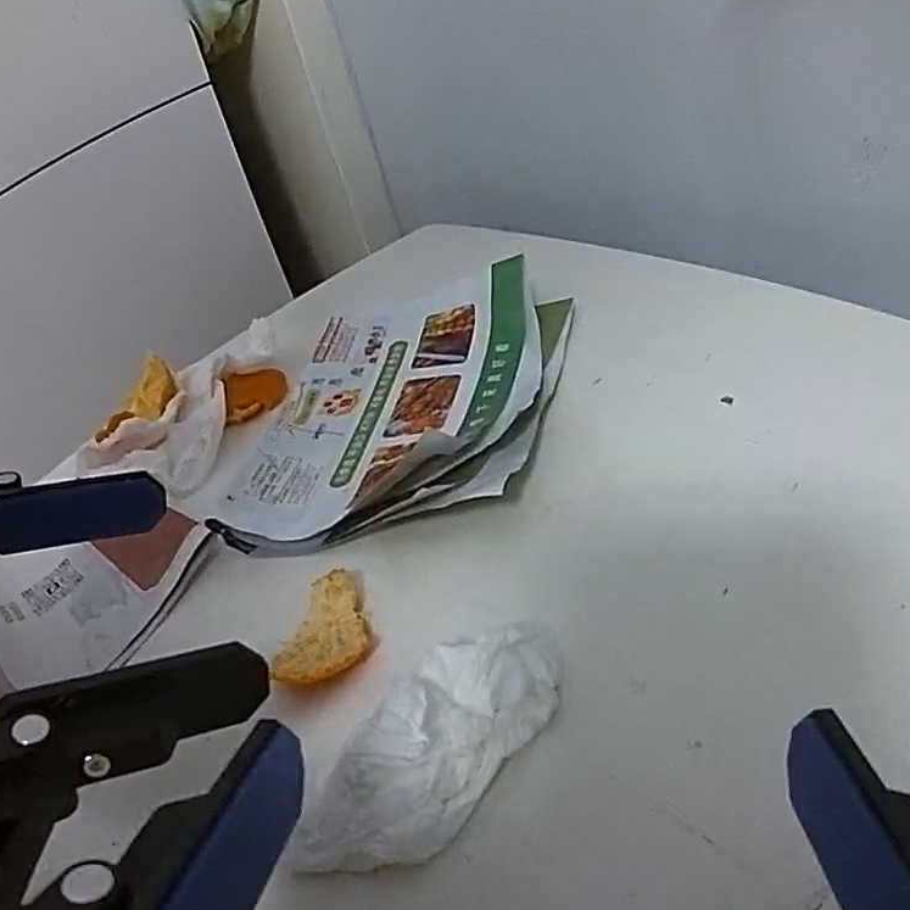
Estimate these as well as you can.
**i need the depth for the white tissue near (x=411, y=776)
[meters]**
Close to 0.151 meters.

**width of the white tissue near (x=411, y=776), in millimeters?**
Best guess: 29 millimeters.

